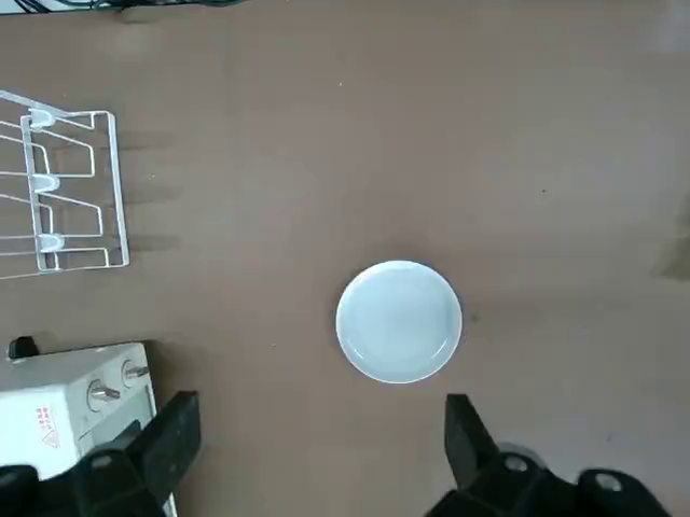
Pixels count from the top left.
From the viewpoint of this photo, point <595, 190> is 61.2 cm away.
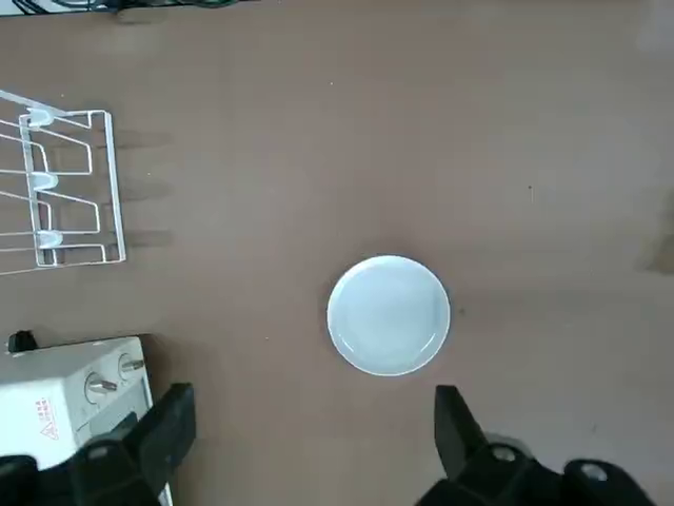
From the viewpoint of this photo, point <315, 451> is 66.0 cm away.
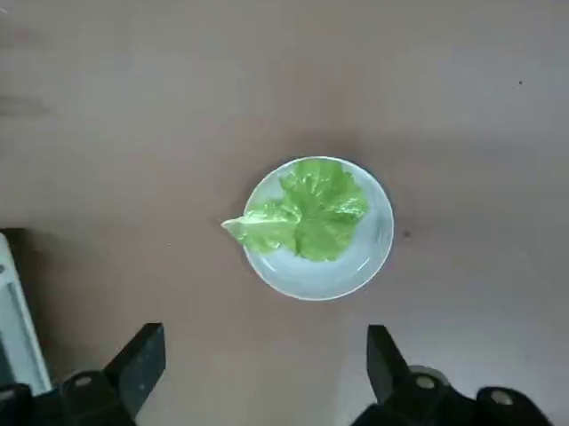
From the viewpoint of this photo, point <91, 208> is 43.5 cm away.
